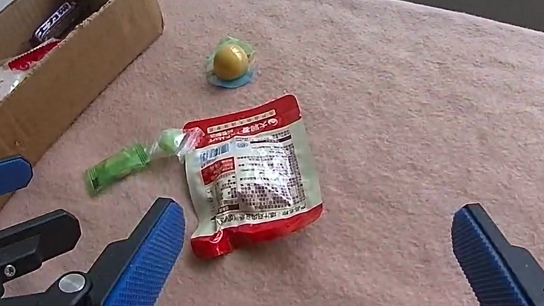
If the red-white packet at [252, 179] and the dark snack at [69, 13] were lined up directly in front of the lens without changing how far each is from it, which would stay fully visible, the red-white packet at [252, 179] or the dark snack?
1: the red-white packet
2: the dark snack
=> 1: the red-white packet
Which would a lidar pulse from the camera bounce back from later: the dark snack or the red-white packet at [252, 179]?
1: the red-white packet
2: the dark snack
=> 2: the dark snack
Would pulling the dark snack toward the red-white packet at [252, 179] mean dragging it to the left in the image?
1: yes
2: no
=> 2: no
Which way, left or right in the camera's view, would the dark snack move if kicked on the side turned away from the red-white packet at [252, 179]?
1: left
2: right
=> 2: right
